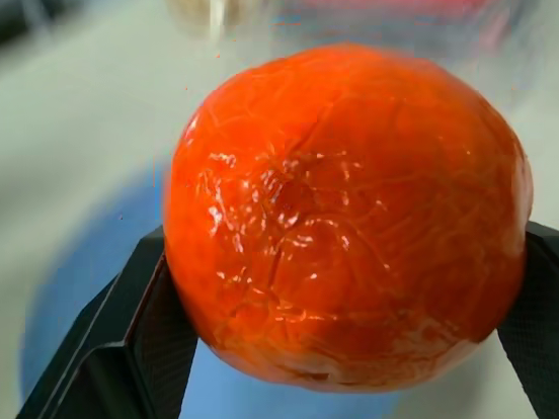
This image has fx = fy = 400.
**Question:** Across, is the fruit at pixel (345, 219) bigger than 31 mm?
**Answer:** Yes.

